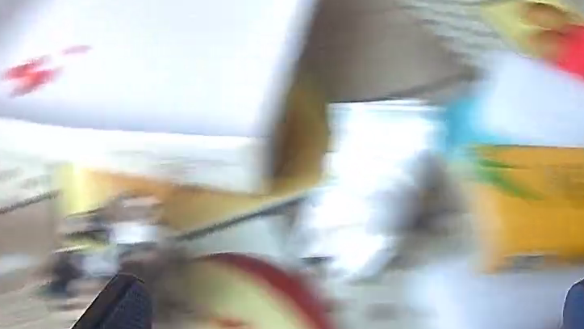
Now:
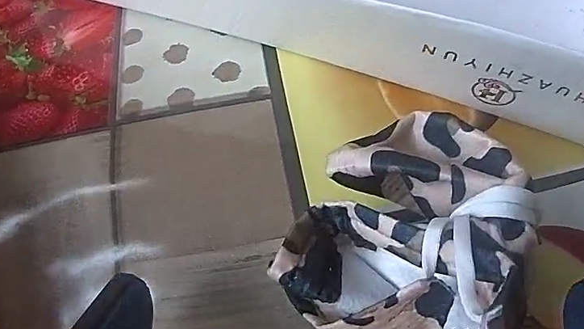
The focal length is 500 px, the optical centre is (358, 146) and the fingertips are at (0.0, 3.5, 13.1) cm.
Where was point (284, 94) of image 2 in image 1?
[70, 192]
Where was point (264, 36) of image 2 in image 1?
[53, 157]
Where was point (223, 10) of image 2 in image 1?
[25, 145]
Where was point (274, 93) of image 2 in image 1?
[61, 192]
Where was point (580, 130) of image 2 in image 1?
[245, 185]
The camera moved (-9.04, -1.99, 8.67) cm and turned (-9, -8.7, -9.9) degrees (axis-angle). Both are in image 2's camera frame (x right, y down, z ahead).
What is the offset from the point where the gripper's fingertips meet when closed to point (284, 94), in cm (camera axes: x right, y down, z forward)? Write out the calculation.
Same point in image 1: (70, 192)
Lens distortion: too large to triangulate
Depth by eye: about 16.0 cm
Right of the camera = (x - centre x) * depth / focal length = (284 - 358) * 16.0 / 500 = -2.4 cm
Down from the camera = (y - centre y) * depth / focal length = (94 - 146) * 16.0 / 500 = -1.7 cm
From the fingertips = (right, down, depth) - fingertips = (-2.4, -1.7, 16.0) - (0.0, 3.5, 13.1) = (-2.4, -5.2, 2.9) cm
Would closing now pinch that exact spot? no
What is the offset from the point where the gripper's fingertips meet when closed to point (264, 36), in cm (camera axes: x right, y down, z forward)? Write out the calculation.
Same point in image 1: (53, 157)
Lens distortion: too large to triangulate
Depth by eye: about 16.1 cm
Right of the camera = (x - centre x) * depth / focal length = (264 - 358) * 16.1 / 500 = -3.0 cm
Down from the camera = (y - centre y) * depth / focal length = (36 - 146) * 16.1 / 500 = -3.5 cm
From the fingertips = (right, down, depth) - fingertips = (-3.0, -3.5, 16.1) - (0.0, 3.5, 13.1) = (-3.0, -7.0, 3.0) cm
Would closing now pinch that exact spot? no
